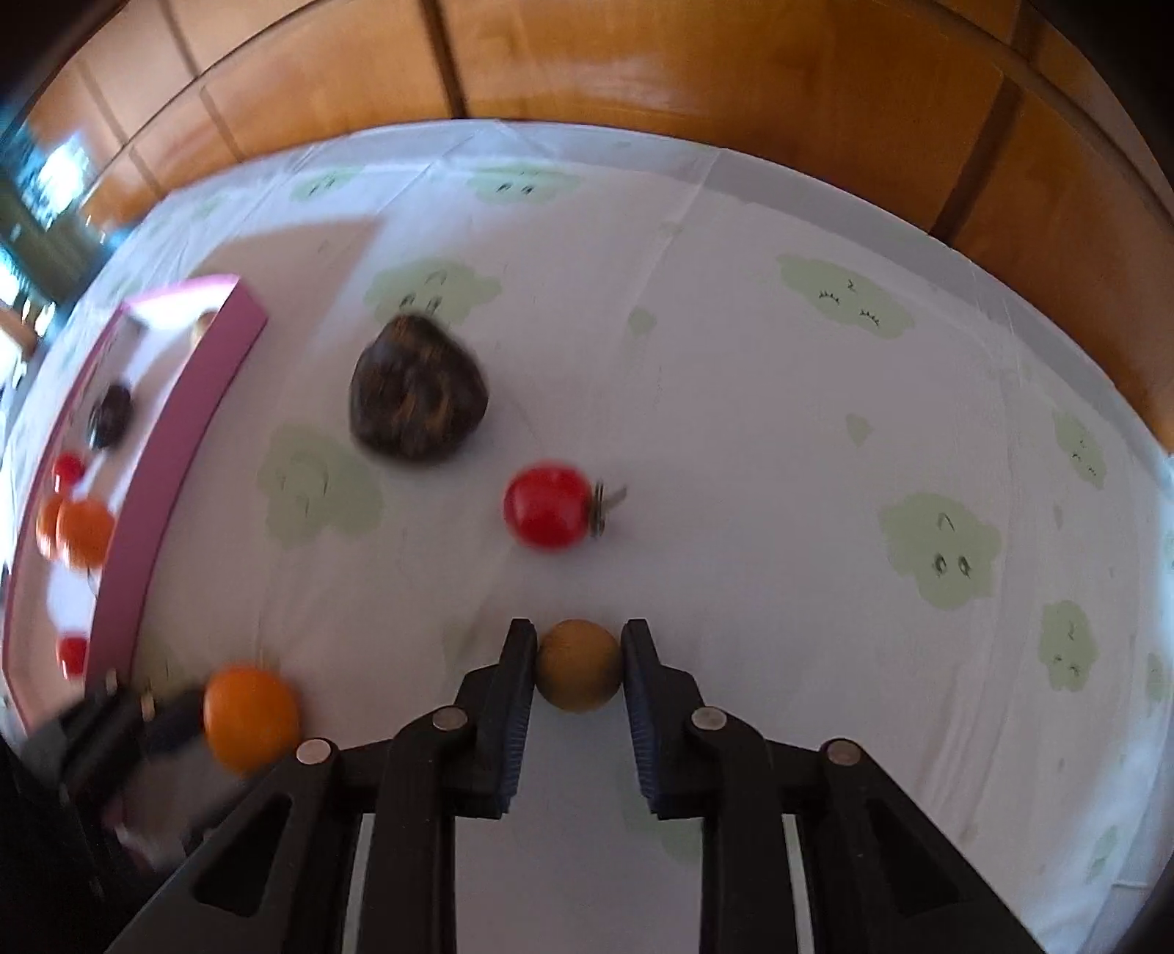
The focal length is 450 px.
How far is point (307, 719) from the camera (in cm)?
12.0
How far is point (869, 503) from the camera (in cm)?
13.4
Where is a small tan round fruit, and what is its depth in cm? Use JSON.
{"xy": [580, 664], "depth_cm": 10.2}
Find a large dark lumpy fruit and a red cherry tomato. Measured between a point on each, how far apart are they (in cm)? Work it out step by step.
Large dark lumpy fruit: at (417, 389), depth ≈ 12.4 cm
Red cherry tomato: at (548, 498), depth ≈ 12.0 cm
Offset in the image plane ≈ 5.1 cm
Depth offset = 12.4 - 12.0 = 0.4 cm
Straight-line distance = sqrt(offset in the image plane^2 + depth offset^2) = sqrt(5.1^2 + 0.4^2) = 5.1 cm
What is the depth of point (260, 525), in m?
0.14
